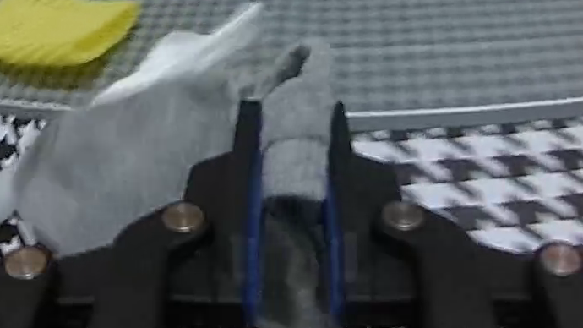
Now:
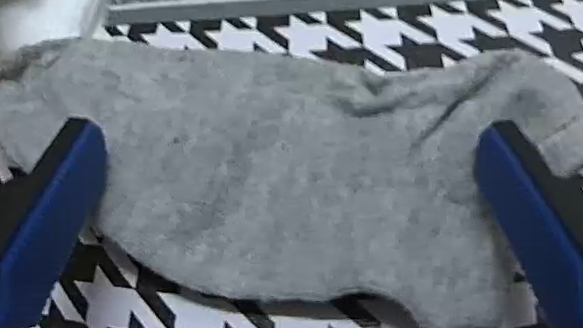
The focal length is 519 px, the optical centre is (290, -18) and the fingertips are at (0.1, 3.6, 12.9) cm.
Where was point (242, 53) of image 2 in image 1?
[381, 162]
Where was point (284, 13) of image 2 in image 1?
[407, 129]
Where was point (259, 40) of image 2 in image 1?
[392, 151]
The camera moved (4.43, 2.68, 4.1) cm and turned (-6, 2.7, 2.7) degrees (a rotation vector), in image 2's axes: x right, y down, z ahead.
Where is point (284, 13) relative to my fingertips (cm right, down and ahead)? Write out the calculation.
Same point in image 1: (407, 129)
Lens distortion: too large to triangulate
Depth ≈ 17.7 cm
Right of the camera = (x - centre x) × depth / focal length = (284 - 290) × 17.7 / 519 = -0.2 cm
Down from the camera = (y - centre y) × depth / focal length = (13 - (-18)) × 17.7 / 519 = 1.1 cm
From the fingertips = (right, down, depth) - fingertips = (-0.2, 1.1, 17.7) - (0.1, 3.6, 12.9) = (-0.3, -2.5, 4.8) cm
Would closing now pinch that exact spot? no
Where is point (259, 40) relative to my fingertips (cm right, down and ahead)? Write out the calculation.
Same point in image 1: (392, 151)
Lens distortion: small
With the camera's turn undone = (392, 151) rotated by (6, -2.7, -2.7) degrees = (371, 87)
Disparity in x = 371 - 259 = 112 px
Pixels from centre = 371 - 290 = 81 px
Depth = (focal length × move right - pixels from centre × move ahead) / disparity = (519 × 4.43 - 81 × 4.1) / 112 = (2299.17 - 332.1) / 112 = 1967.07 / 112 = 17.6 cm
Right of the camera = (x - centre x) × depth / focal length = (259 - 290) × 17.6 / 519 = -1.1 cm
Down from the camera = (y - centre y) × depth / focal length = (40 - (-18)) × 17.6 / 519 = 2.0 cm
From the fingertips = (right, down, depth) - fingertips = (-1.1, 2.0, 17.6) - (0.1, 3.6, 12.9) = (-1.2, -1.6, 4.7) cm
Would closing now pinch that exact spot? no
